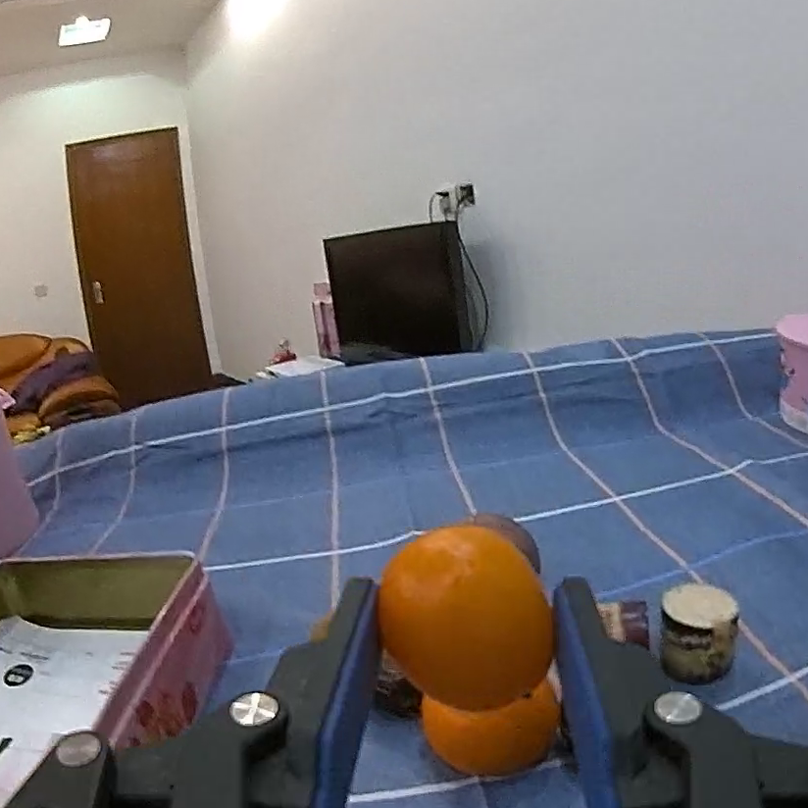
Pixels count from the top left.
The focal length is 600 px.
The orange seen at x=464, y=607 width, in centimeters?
Around 3.2 cm across.
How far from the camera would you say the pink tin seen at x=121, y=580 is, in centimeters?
About 26.6 cm from the camera.
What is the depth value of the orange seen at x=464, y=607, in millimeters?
Roughly 107 mm.
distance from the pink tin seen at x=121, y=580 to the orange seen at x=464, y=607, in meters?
My estimate is 0.242 m.
